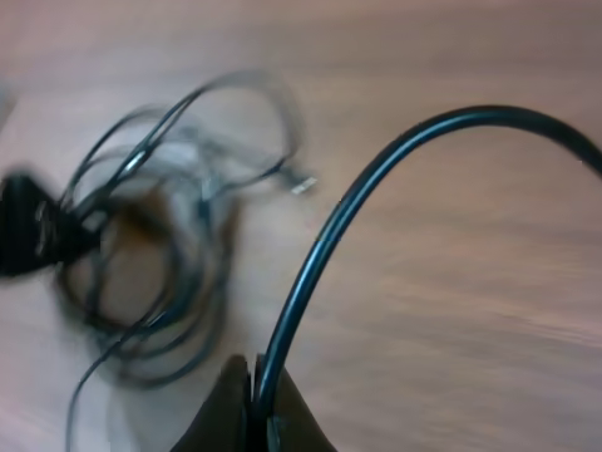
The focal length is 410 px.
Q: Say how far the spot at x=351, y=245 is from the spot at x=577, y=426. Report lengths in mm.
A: 138 mm
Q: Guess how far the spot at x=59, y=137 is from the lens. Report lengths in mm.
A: 348 mm
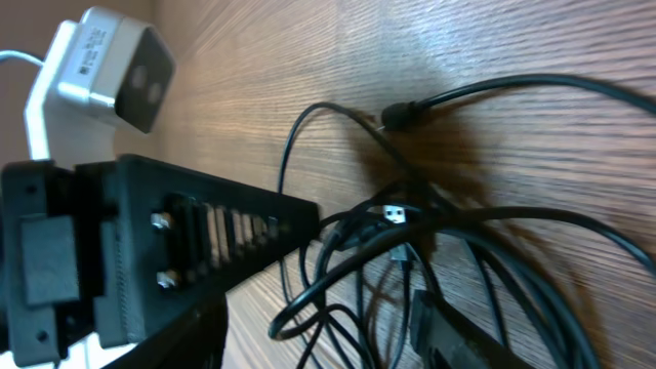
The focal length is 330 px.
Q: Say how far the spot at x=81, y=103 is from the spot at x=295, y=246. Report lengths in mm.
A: 105 mm
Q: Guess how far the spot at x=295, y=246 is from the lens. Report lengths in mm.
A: 136 mm
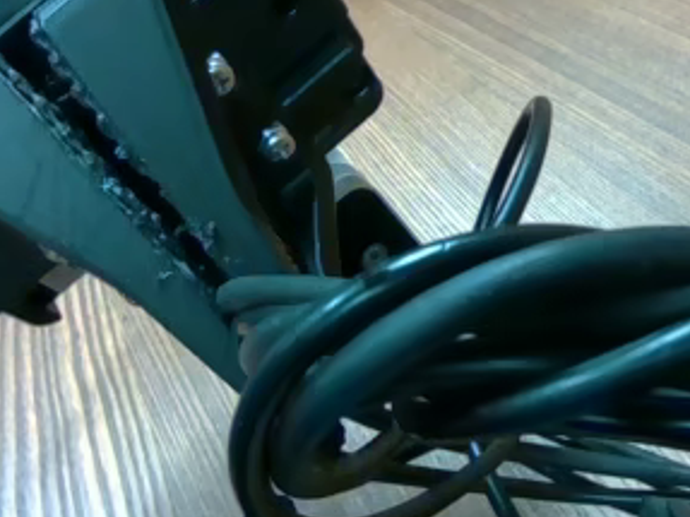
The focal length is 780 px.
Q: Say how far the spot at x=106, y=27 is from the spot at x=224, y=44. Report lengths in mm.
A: 39 mm
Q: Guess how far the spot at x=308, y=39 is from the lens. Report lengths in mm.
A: 171 mm
